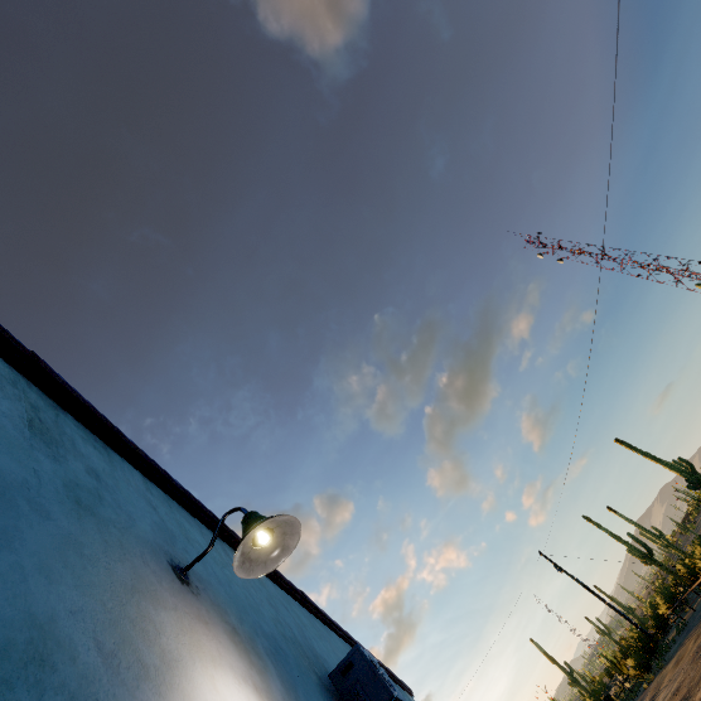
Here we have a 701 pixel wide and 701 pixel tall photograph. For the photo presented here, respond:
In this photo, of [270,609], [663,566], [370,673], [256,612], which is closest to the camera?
[256,612]

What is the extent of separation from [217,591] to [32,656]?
1985mm

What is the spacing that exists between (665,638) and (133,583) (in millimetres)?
39849

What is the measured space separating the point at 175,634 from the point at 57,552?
0.72 meters

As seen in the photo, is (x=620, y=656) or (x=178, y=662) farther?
(x=620, y=656)

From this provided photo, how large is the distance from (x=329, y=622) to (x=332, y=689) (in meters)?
3.02

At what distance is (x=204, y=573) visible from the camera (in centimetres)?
294

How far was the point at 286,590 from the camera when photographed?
528cm

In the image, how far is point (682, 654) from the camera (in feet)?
59.7

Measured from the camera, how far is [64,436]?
252cm

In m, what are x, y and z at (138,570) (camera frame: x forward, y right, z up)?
(2.05, -1.07, -1.13)

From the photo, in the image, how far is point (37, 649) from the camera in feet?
3.75

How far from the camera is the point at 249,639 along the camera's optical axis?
2.71 m

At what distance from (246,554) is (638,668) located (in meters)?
33.1

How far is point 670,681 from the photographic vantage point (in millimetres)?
16319

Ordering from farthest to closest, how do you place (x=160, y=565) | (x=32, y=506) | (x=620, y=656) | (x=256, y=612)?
1. (x=620, y=656)
2. (x=256, y=612)
3. (x=160, y=565)
4. (x=32, y=506)

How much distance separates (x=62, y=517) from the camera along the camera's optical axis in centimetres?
179

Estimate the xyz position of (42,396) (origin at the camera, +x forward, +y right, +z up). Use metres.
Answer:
(2.70, -2.00, -0.31)

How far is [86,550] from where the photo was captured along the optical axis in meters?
1.76

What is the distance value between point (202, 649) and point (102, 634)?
77 centimetres

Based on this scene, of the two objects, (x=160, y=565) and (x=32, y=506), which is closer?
(x=32, y=506)

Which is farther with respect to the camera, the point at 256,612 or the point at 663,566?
the point at 663,566

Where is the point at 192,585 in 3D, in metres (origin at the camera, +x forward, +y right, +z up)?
(2.54, -1.00, -1.50)
